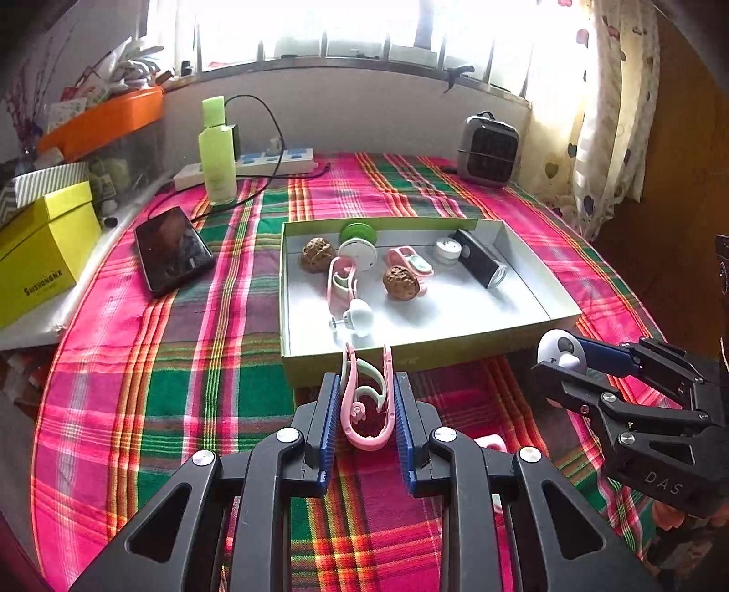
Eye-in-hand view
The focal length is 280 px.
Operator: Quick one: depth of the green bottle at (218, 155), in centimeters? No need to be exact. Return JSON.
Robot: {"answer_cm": 29}
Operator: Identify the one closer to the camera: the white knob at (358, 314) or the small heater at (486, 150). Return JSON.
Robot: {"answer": "white knob"}
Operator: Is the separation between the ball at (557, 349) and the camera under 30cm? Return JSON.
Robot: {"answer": true}
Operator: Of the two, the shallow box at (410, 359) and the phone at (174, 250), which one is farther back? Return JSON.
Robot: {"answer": "phone"}
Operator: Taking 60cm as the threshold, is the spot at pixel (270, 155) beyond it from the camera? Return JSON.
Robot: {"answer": false}
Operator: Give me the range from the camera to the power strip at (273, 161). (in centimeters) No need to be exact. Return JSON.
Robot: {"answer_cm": 40}
